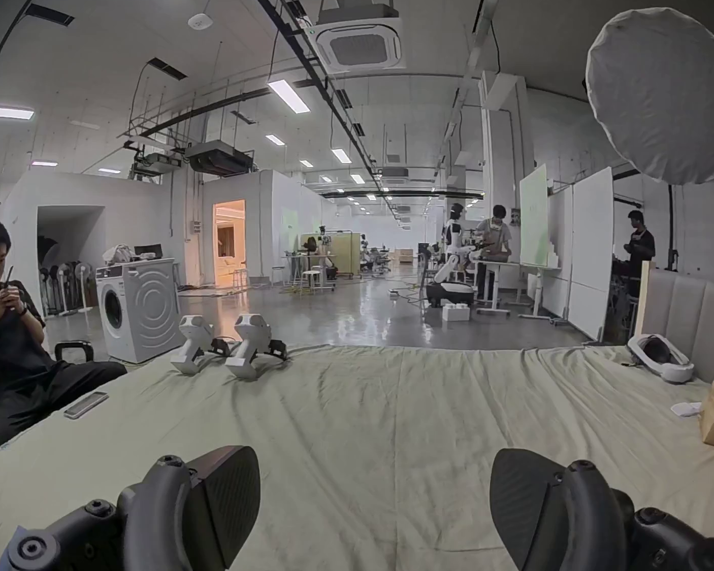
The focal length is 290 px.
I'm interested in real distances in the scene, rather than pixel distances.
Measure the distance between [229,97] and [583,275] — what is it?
6561 millimetres

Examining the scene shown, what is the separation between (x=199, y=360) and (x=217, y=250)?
6.904 meters

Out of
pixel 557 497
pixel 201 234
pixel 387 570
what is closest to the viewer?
pixel 557 497

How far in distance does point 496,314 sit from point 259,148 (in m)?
6.692

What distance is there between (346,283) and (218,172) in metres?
4.313

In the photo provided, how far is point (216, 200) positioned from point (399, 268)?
16.570ft

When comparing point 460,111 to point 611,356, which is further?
point 460,111

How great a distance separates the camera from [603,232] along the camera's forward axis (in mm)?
2120

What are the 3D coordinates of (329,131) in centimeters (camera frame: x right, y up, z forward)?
(-73.6, 390.8, 669.6)

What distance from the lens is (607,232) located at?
2027mm

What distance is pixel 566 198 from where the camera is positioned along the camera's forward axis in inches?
116.38

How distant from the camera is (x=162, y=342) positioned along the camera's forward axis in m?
2.148

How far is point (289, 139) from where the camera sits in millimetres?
6853

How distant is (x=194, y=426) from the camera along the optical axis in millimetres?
504

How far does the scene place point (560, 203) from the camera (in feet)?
10.314

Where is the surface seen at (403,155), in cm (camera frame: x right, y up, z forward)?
(122.0, 359.7, 736.6)

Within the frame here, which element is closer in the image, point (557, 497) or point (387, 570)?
point (557, 497)

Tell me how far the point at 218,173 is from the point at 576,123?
8.808 meters

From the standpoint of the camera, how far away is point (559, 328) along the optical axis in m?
2.903

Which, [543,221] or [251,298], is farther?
[251,298]

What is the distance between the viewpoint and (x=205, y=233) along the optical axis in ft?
22.715

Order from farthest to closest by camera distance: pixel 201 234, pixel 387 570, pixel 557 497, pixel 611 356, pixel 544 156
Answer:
pixel 201 234 → pixel 544 156 → pixel 611 356 → pixel 387 570 → pixel 557 497

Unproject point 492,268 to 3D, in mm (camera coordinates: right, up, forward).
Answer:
(1989, 295, 3963)
